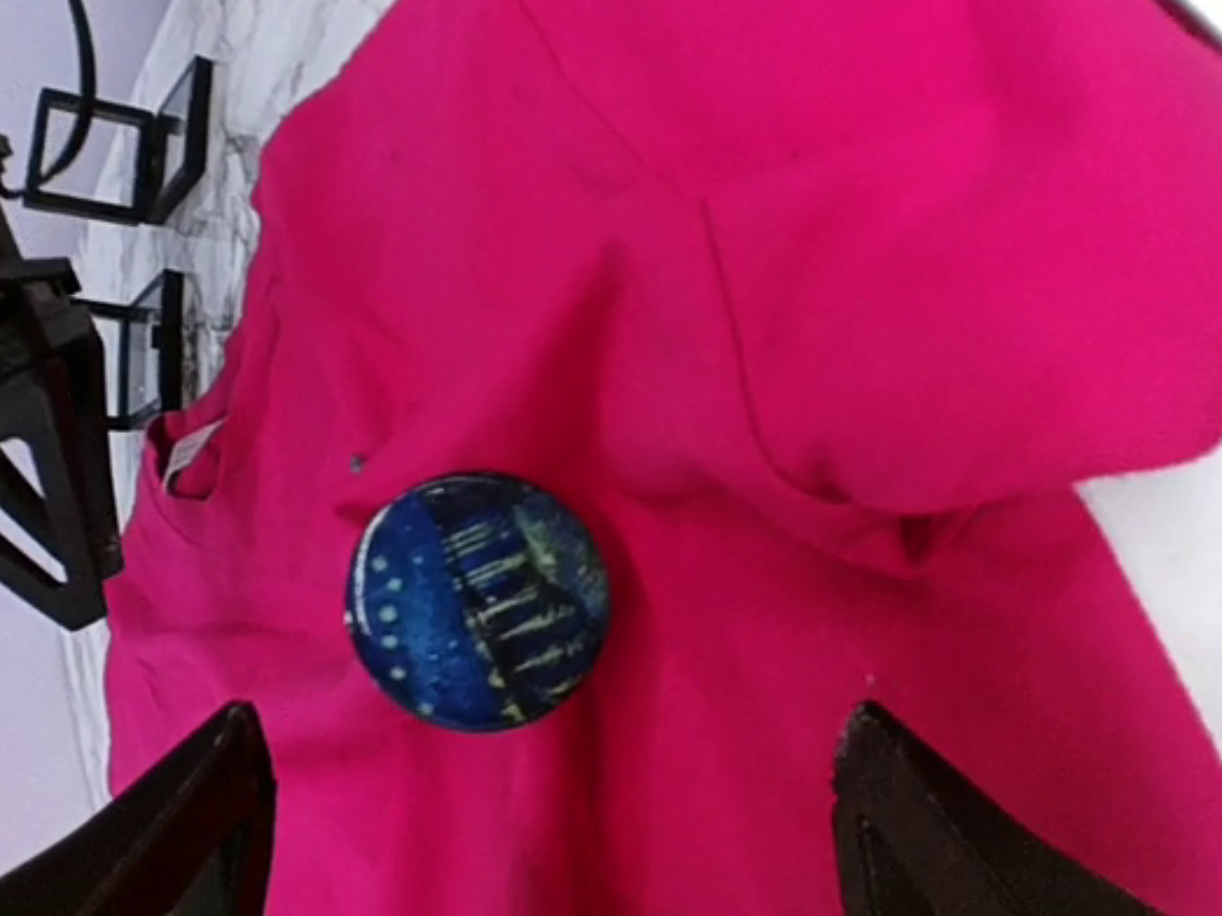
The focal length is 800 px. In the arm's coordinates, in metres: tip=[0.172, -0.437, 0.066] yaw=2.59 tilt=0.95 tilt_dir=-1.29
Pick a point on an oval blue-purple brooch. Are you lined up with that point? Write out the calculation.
Oval blue-purple brooch: at (475, 578)
Where the gripper would land if it went straight down: (736, 686)
Error right in the picture: about -0.026 m
Error up in the picture: about 0.020 m
Picture right, in the arm's axes = (cos(yaw), sin(yaw)) = (cos(2.59), sin(2.59)) = (-0.852, 0.524)
Picture up, in the arm's axes = (-sin(yaw), cos(yaw)) = (-0.524, -0.852)
Move = error right * picture right + error up * picture up = -0.026 * (-0.852, 0.524) + 0.020 * (-0.524, -0.852) = (0.012, -0.031) m
Target = tip + move = (0.172, -0.437) + (0.012, -0.031) = (0.184, -0.468) m
Length of the move = sqrt(0.012^2 + (-0.031)^2) = 0.033 m
Lined up (within 0.02 m)? 0.033 >= 0.02, so no
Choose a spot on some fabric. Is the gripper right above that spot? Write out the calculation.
Fabric: at (818, 61)
Where the gripper would land if it went straight down: (736, 686)
Error right in the picture: about 0.019 m
Error up in the picture: about 0.105 m
Picture right, in the arm's axes = (cos(yaw), sin(yaw)) = (cos(2.59), sin(2.59)) = (-0.852, 0.524)
Picture up, in the arm's axes = (-sin(yaw), cos(yaw)) = (-0.524, -0.852)
Move = error right * picture right + error up * picture up = 0.019 * (-0.852, 0.524) + 0.105 * (-0.524, -0.852) = (-0.071, -0.080) m
Target = tip + move = (0.172, -0.437) + (-0.071, -0.080) = (0.101, -0.517) m
Length of the move = sqrt((-0.071)^2 + (-0.080)^2) = 0.107 m
Lined up (within 0.02 m)? 0.107 >= 0.02, so no
